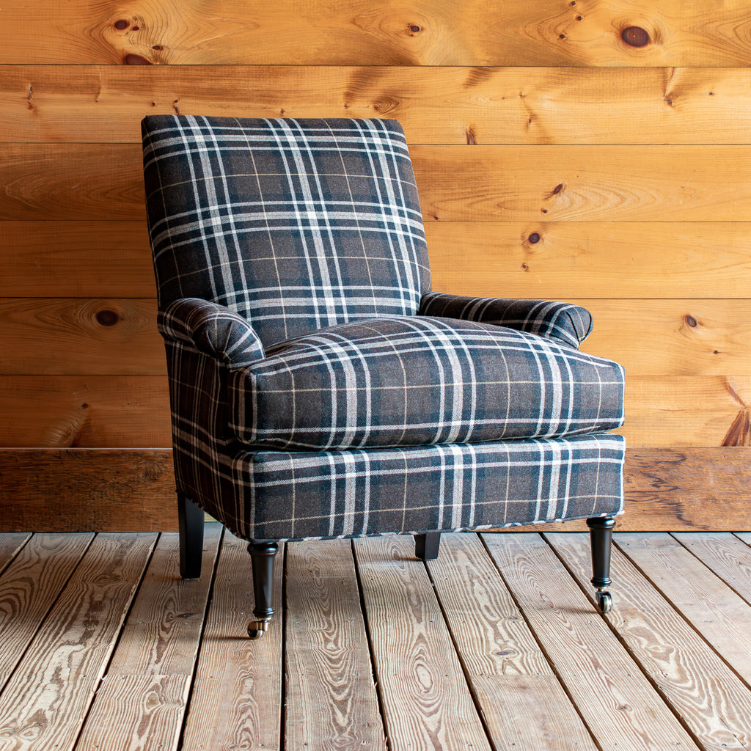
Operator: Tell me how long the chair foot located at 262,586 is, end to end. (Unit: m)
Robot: 0.16
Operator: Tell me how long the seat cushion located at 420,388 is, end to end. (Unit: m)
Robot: 0.64
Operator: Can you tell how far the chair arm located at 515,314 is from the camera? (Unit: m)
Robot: 2.28
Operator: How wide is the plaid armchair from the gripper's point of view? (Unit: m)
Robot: 0.68
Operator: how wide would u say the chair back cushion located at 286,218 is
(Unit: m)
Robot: 0.56
